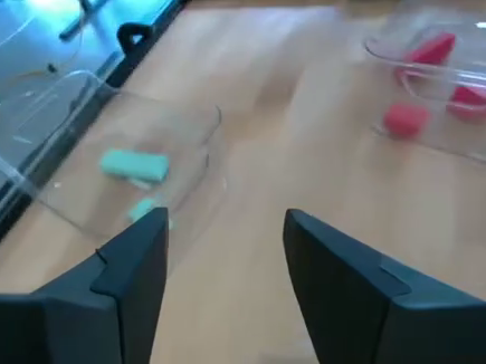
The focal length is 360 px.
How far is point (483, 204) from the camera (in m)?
0.338
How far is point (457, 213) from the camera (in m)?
0.339
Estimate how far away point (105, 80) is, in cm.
61.4
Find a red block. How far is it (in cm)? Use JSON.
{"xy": [406, 117], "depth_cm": 40.6}
